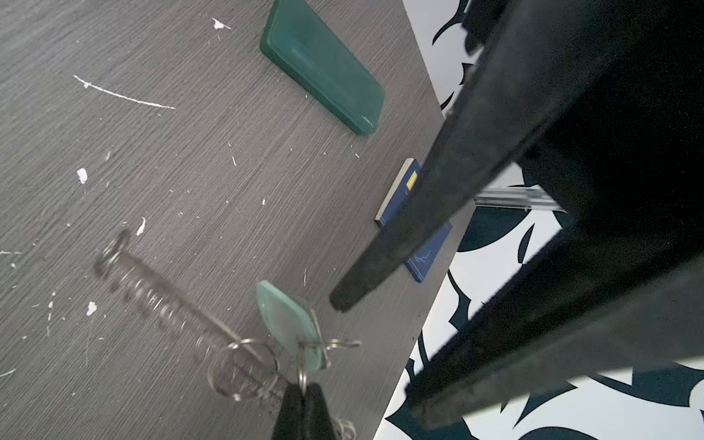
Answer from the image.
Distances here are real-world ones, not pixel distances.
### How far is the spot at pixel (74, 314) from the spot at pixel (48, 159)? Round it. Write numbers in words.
Twelve centimetres

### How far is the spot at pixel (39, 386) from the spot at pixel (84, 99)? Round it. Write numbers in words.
Twenty-two centimetres

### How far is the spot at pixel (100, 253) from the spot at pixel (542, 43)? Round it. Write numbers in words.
Thirty-one centimetres

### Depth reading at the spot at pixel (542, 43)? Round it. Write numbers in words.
Six centimetres

